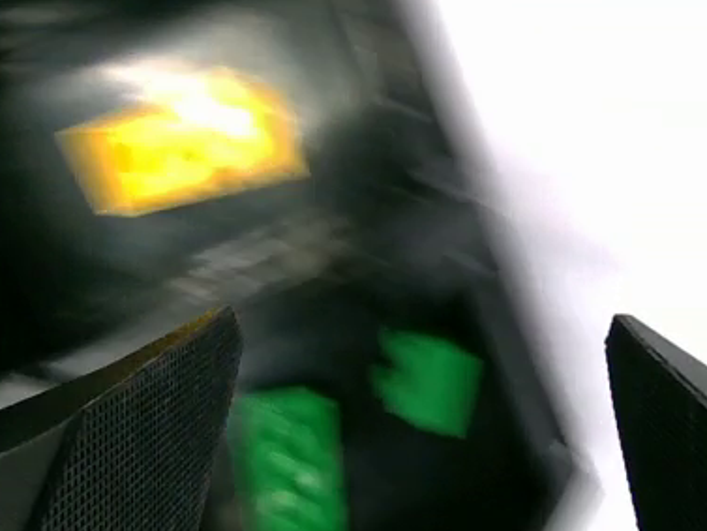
**If air were blown at the yellow lego located at (180, 139) from the outside inward toward the photo's middle, which way would the yellow lego located at (180, 139) be pushed, right or left?**
right

**Sliding the yellow lego located at (180, 139) straight sideways out of the frame, which way is the shorter trip, left or right?**
left

